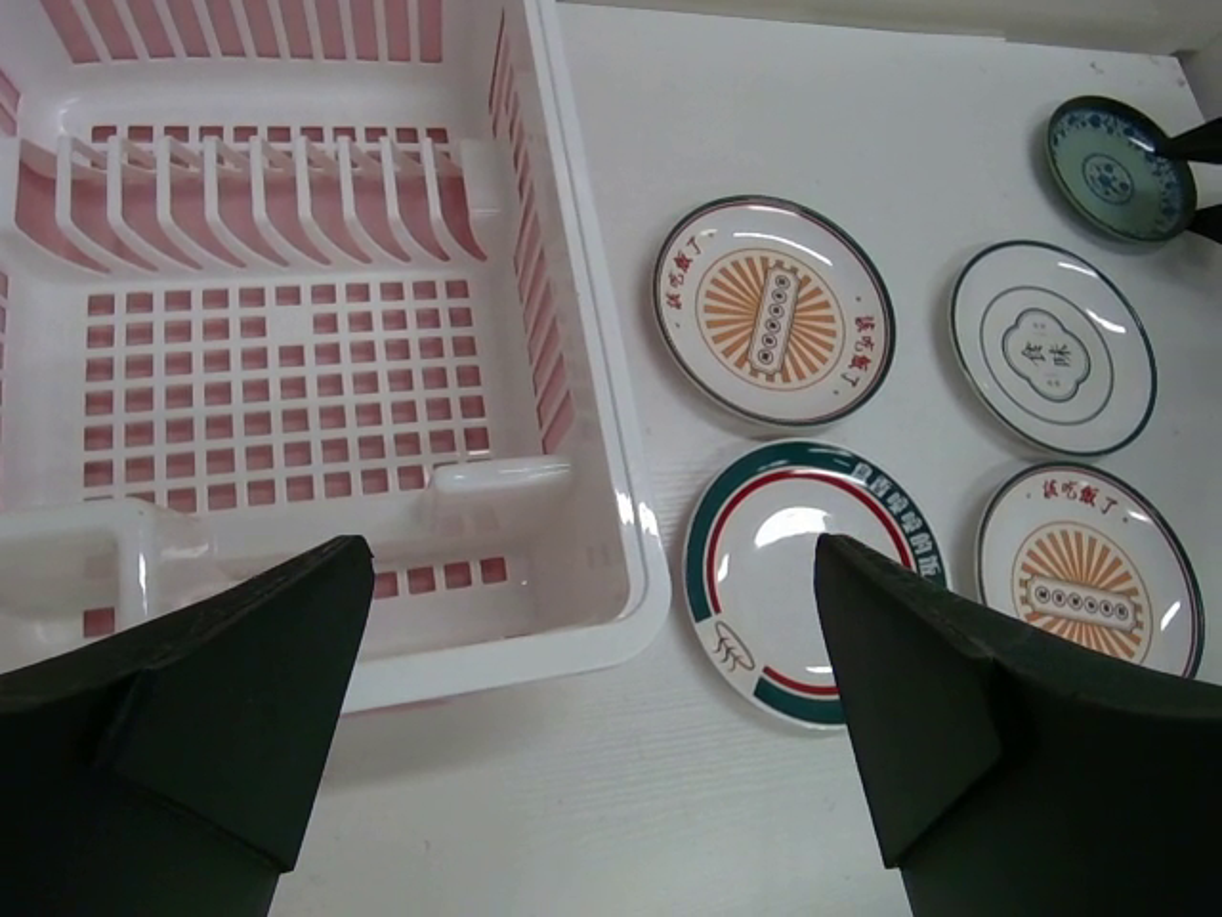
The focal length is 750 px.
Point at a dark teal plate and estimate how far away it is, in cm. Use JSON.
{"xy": [1131, 191], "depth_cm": 65.5}
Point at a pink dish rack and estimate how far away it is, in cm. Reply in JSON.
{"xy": [308, 310], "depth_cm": 44.3}
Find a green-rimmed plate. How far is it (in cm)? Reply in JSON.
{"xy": [791, 491], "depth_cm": 48.9}
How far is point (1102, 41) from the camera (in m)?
0.713
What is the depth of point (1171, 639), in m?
0.512
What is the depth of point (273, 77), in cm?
47.2
